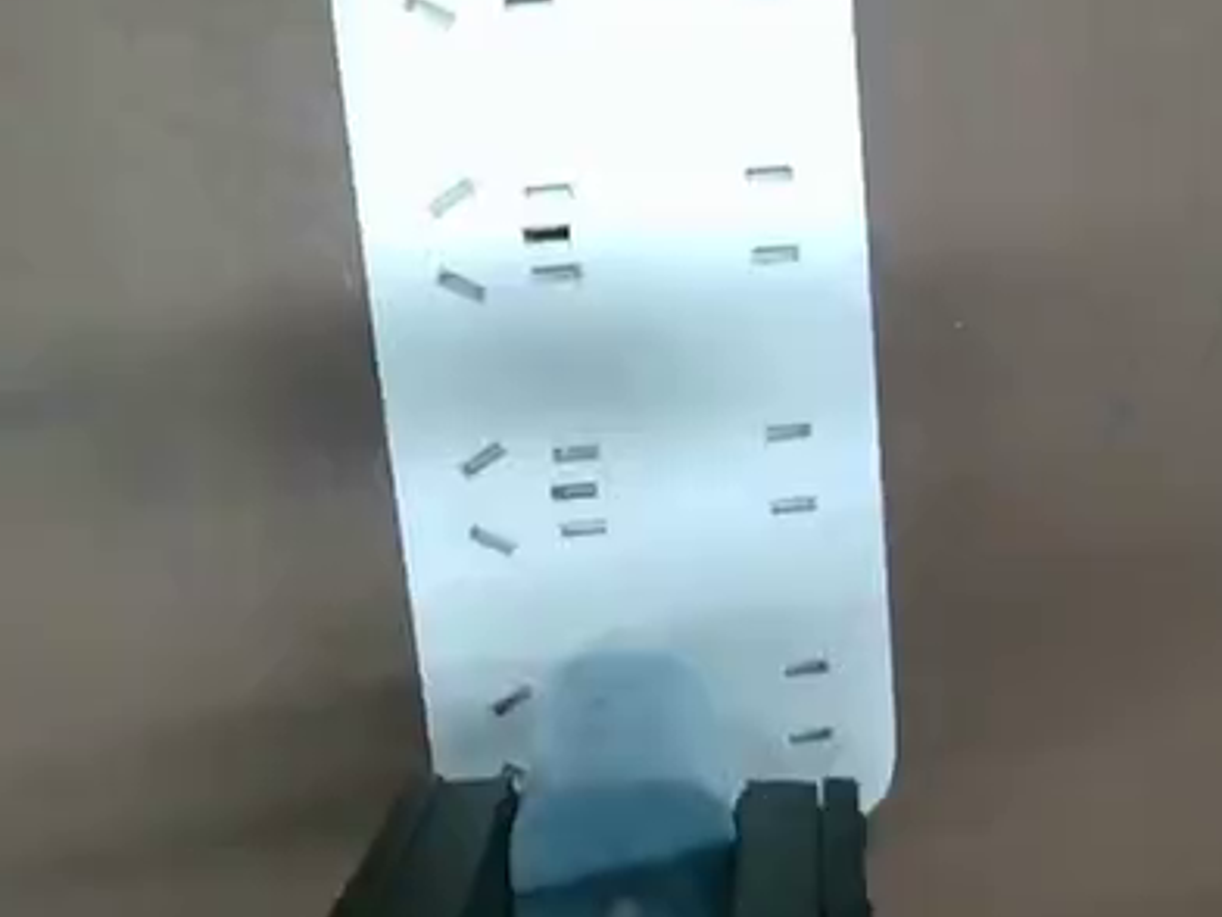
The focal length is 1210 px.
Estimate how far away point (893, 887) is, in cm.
24.3
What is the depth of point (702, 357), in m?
0.197
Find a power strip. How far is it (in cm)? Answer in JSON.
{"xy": [603, 232], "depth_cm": 19.2}
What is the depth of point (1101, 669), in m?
0.239
